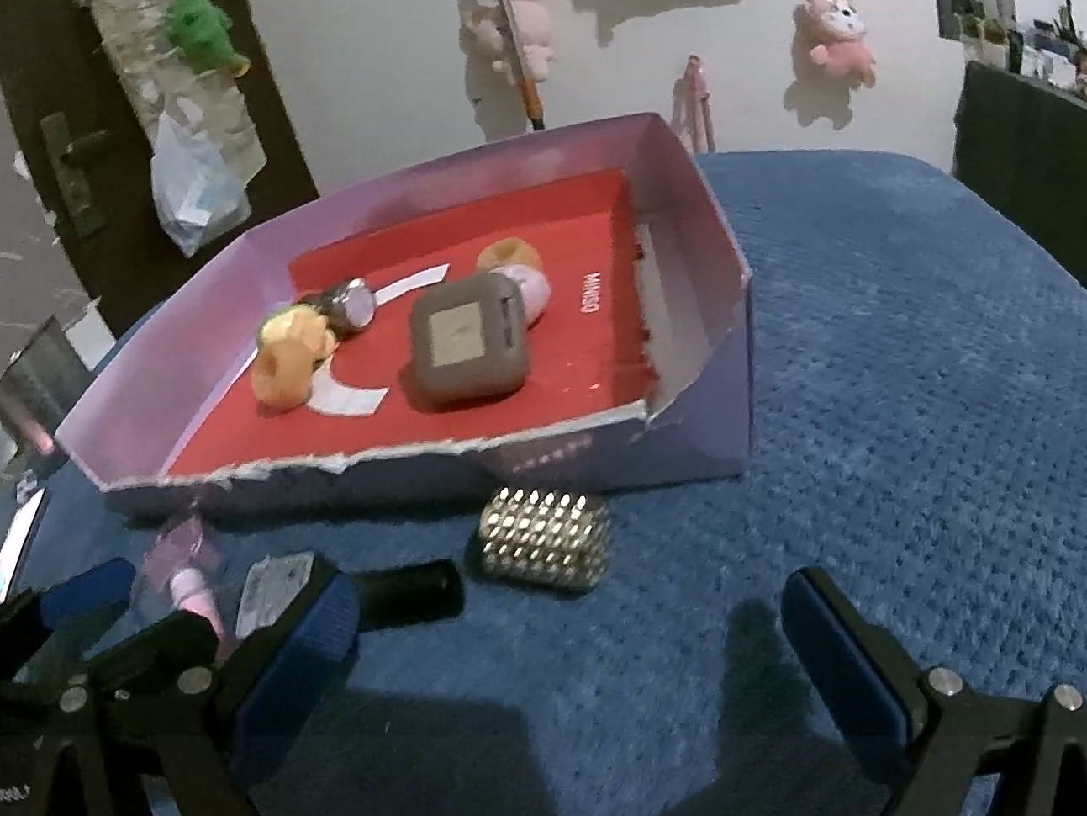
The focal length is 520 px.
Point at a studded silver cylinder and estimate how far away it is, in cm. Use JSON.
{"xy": [544, 537], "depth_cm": 12.9}
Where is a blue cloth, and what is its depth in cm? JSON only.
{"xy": [947, 387], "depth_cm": 15.5}
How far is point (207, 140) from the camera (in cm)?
70.3
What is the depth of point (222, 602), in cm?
15.9
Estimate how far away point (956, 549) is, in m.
0.113
